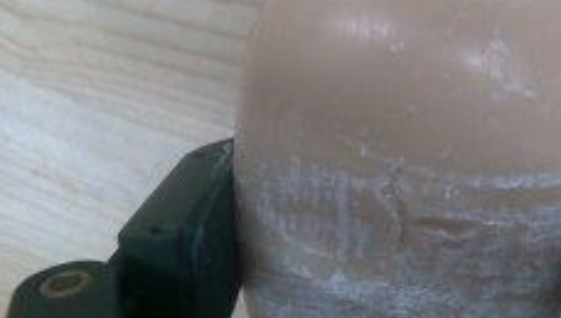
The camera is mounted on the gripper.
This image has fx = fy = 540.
depth to the spot at [318, 316] (cm) = 8
the spot at [180, 33] → the spot at [291, 55] length (cm) = 10
real distance the spot at [308, 8] to the spot at [500, 102] (cm) = 3
viewer distance to the spot at [200, 220] (cm) = 7
